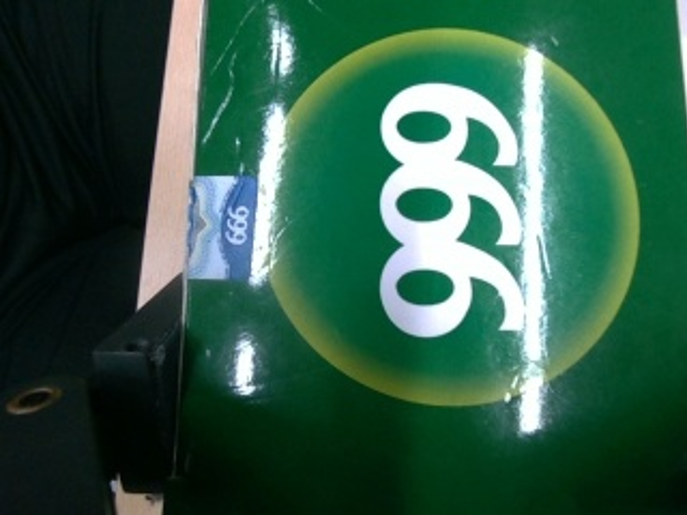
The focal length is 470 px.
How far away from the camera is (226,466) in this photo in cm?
7.0

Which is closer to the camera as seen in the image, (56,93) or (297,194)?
(297,194)

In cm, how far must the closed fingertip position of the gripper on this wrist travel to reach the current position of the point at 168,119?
23.0

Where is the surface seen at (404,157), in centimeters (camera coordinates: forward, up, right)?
(7.3, 1.6, 1.0)

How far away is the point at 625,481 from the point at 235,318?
0.206 feet

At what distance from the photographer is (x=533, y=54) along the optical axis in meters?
0.074

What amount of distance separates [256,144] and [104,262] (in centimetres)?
38.7

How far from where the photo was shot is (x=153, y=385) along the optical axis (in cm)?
6.7

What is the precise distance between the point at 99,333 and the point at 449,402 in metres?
0.391

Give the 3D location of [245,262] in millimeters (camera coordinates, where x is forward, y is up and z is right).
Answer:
(73, -1, -15)

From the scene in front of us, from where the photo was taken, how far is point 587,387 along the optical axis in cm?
6.7

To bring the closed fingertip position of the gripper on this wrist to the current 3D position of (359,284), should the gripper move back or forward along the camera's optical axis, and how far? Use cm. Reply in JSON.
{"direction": "back", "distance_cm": 4.0}

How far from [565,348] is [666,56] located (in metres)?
0.051

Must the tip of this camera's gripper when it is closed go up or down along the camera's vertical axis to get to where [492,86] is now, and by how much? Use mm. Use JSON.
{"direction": "up", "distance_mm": 34}

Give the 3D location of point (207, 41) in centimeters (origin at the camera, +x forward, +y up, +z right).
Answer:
(7.8, 3.5, -2.2)

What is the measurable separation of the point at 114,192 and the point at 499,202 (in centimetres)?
41.7

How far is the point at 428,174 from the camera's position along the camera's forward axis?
0.073 metres

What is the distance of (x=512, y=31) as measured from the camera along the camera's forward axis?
74 mm

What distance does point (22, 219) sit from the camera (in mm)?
385

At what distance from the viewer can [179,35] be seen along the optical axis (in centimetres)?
28.8

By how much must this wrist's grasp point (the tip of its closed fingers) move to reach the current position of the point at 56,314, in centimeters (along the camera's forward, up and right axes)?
(28.0, -3.9, -24.6)

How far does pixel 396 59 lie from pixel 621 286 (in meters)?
0.051

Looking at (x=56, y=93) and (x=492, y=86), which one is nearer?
(x=492, y=86)

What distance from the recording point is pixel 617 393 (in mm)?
66

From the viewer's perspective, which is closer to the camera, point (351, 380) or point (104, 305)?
point (351, 380)
